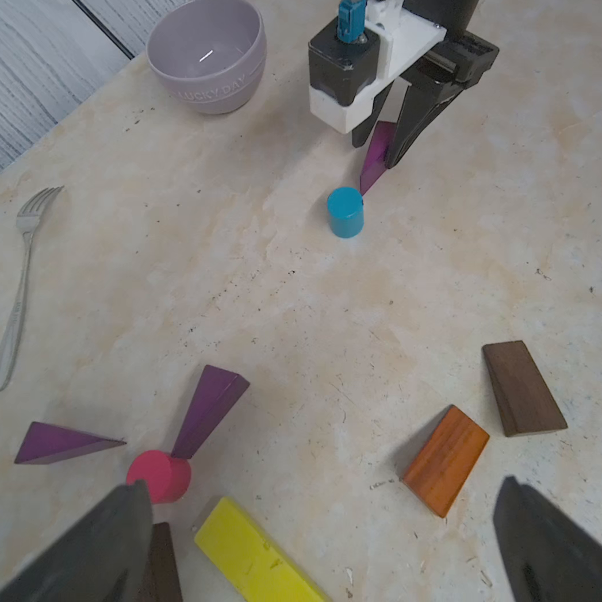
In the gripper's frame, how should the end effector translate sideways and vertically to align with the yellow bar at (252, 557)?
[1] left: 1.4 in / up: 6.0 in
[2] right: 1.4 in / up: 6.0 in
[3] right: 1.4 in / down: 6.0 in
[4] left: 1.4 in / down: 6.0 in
[4]
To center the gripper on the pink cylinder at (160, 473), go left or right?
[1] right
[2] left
[2]
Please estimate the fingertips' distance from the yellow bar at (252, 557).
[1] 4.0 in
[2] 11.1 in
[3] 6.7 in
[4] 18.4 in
[3]
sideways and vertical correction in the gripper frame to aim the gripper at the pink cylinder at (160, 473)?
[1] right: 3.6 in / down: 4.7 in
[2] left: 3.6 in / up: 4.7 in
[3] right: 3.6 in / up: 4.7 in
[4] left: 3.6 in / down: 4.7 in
[4]
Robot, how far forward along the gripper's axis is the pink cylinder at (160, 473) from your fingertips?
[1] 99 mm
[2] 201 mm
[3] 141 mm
[1]
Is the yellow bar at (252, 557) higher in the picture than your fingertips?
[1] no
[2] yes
[1]
